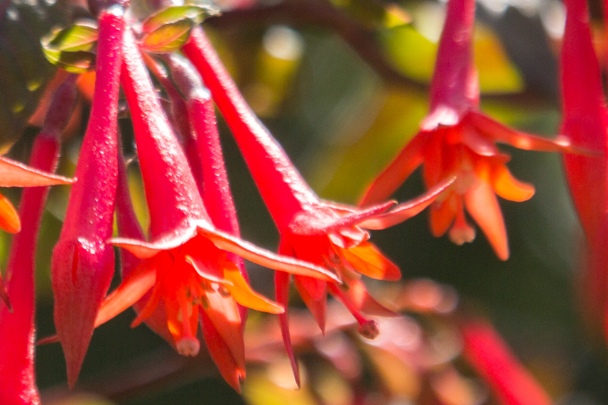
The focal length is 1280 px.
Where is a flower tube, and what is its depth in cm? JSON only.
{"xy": [18, 335], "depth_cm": 15.6}
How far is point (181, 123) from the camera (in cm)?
17.0
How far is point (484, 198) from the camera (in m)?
0.177
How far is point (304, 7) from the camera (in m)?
0.260
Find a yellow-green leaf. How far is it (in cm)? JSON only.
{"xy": [357, 0], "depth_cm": 20.7}
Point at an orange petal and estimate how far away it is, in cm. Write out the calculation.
Pixel: (265, 256)
Edges: (198, 229), (336, 278)
Apparent size = √((336 − 198)² + (278 − 229)²) = 146 px
True size ≈ 1.7 cm
Distance from the camera = focal length × true size ÷ apparent size = 1280 × 1.7 ÷ 146 = 14.9 cm
